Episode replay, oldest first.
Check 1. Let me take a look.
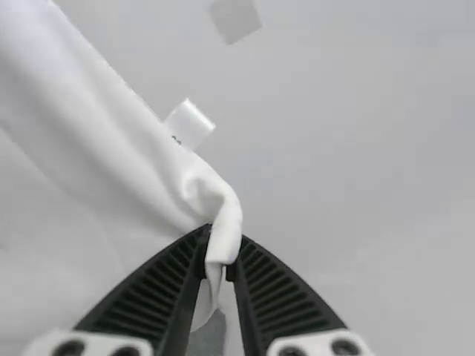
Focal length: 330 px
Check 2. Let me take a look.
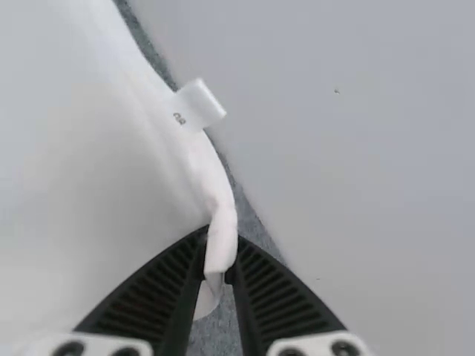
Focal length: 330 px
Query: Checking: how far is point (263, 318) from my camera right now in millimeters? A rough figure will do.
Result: 87
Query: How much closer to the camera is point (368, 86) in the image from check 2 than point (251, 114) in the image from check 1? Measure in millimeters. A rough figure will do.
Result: 327
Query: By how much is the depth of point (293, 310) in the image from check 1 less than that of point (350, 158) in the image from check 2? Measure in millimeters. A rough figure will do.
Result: 163
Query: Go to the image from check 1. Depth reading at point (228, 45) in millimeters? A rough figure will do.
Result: 529
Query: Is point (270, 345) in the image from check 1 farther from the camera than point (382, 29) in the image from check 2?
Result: no
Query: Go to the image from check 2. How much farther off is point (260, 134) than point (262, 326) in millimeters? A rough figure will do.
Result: 202
